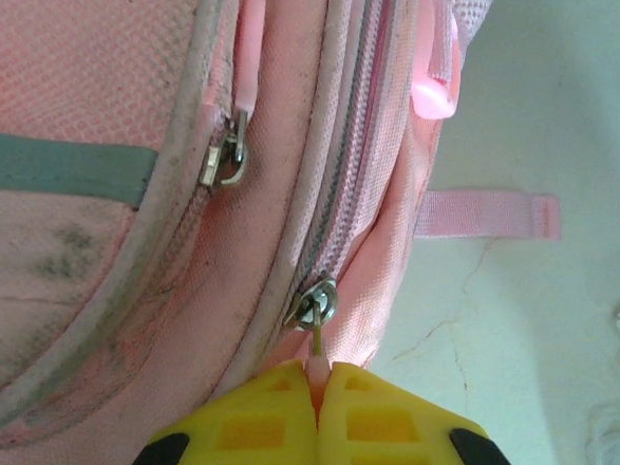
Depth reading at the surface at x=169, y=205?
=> About 7.5 cm.
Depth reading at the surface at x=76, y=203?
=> About 7.4 cm.
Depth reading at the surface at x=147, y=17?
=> About 7.8 cm.
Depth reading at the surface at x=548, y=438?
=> About 23.0 cm.
